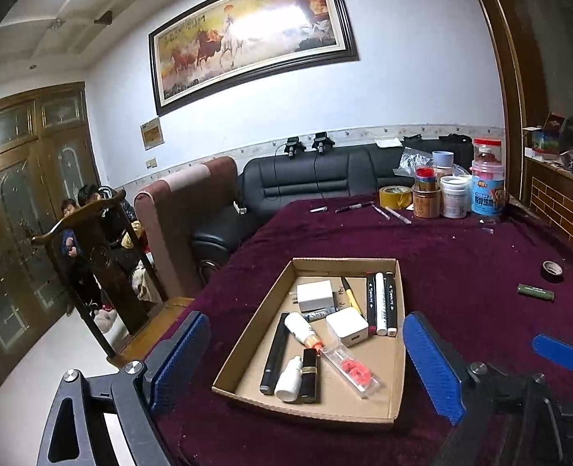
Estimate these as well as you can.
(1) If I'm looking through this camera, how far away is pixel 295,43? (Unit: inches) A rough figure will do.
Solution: It's 60 inches away.
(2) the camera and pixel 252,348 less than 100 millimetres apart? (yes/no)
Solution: No
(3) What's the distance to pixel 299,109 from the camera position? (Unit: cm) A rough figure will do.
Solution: Looks like 176 centimetres.
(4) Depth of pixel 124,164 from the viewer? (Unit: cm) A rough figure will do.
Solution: It's roughly 241 centimetres from the lens.
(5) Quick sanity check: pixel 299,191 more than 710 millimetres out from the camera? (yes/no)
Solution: Yes
